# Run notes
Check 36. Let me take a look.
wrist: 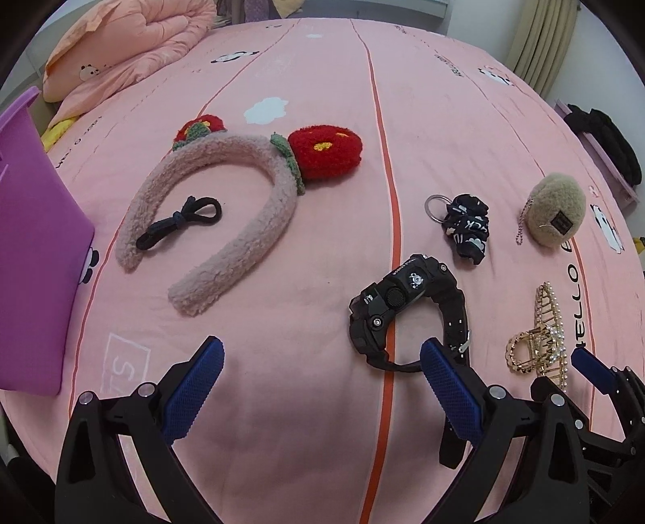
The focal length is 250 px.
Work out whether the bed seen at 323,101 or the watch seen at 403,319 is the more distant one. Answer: The bed
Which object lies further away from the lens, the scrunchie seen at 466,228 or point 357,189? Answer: Point 357,189
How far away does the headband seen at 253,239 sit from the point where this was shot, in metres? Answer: Around 0.147 meters
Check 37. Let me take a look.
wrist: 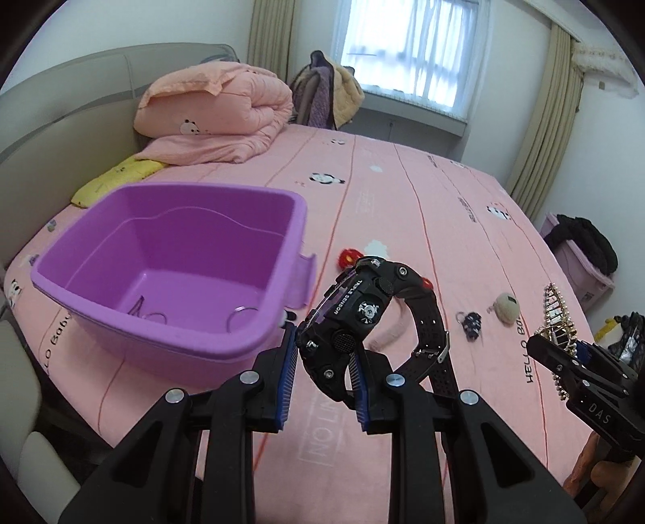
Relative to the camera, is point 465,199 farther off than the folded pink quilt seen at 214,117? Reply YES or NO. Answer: YES
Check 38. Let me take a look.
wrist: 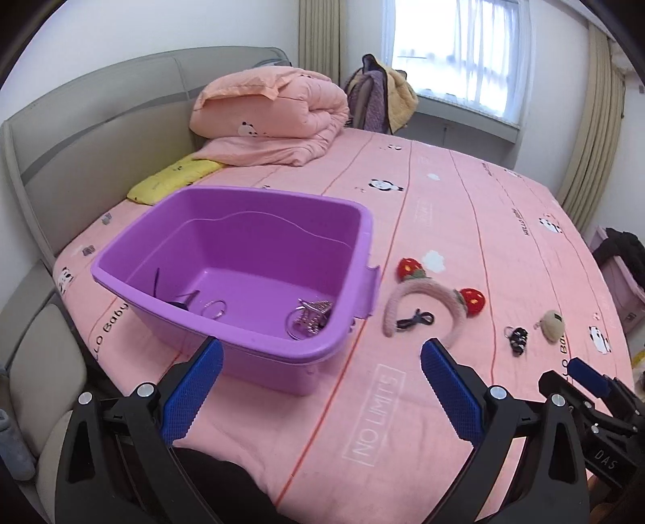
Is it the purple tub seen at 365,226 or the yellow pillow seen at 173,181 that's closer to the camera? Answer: The purple tub
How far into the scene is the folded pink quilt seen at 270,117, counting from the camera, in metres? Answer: Around 0.836 meters
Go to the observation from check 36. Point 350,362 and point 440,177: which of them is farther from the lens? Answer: Point 440,177
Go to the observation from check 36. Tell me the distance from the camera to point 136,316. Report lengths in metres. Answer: Around 0.145 meters
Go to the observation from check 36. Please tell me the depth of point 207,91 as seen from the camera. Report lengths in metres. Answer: Around 0.312 meters
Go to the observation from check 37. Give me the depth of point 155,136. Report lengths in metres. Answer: Around 0.804 meters
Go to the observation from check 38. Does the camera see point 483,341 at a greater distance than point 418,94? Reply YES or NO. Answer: NO
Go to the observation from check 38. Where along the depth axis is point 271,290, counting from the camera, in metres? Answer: Around 0.463 meters
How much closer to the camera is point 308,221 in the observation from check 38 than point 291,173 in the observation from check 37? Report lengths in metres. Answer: 0.454 meters
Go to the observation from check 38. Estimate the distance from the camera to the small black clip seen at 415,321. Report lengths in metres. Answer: Around 0.399 meters
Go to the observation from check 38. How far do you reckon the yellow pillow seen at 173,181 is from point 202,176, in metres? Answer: Around 0.139 meters
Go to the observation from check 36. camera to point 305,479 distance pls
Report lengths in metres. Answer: Around 0.105 meters
